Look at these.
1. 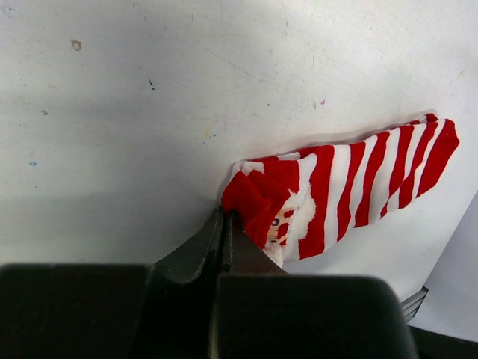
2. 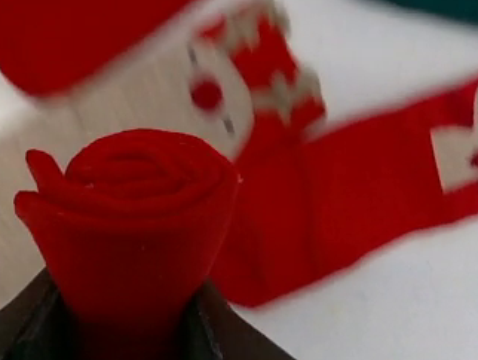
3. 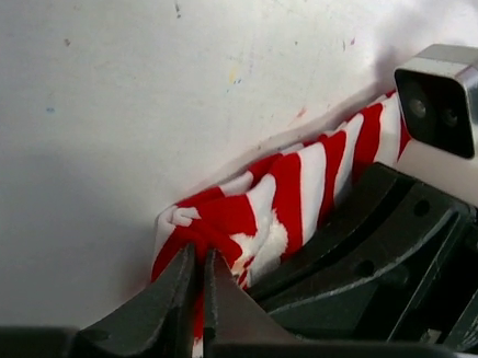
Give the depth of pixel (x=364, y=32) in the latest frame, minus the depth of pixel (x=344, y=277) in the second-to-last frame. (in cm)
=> -15.9 centimeters
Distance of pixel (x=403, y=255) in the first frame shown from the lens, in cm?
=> 39.1 centimeters
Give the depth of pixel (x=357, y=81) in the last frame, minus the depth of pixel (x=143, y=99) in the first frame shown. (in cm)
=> 10.5 centimeters
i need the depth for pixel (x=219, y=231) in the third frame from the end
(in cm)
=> 11.3 centimeters
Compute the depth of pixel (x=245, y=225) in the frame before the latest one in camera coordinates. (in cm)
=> 32.6 centimeters
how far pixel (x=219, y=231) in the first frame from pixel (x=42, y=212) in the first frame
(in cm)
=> 6.4 centimeters
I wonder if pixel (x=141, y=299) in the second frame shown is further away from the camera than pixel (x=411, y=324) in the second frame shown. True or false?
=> false
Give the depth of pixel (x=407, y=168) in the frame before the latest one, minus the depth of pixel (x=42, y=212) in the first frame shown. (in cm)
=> 25.4 centimeters
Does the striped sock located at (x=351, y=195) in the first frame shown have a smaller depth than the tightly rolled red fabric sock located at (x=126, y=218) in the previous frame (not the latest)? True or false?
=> false
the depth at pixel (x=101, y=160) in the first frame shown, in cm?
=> 10.7 centimeters
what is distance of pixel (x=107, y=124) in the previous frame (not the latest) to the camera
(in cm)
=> 30.3 centimeters
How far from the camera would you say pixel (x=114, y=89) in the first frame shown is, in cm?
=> 10.0 centimeters
